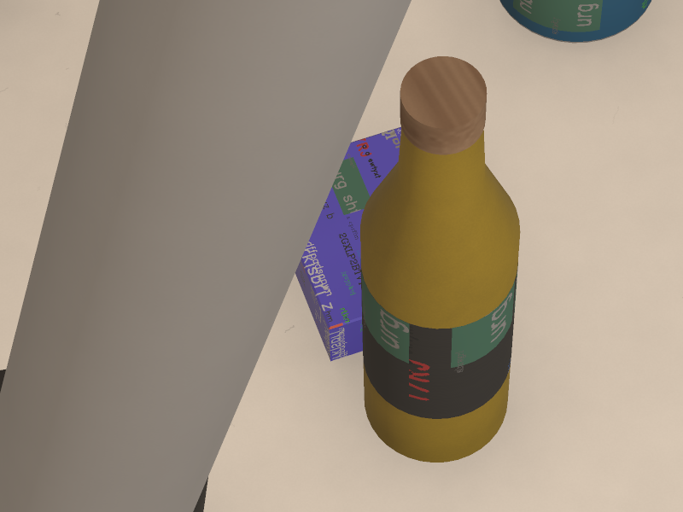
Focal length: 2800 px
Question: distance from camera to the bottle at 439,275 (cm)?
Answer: 102.6

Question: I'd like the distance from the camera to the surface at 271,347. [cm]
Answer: 118.1

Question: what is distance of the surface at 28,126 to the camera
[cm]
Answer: 123.9

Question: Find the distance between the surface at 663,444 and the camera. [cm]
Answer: 115.5

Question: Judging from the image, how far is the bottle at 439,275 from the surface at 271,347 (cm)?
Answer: 17.1

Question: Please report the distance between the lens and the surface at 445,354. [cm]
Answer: 107.1

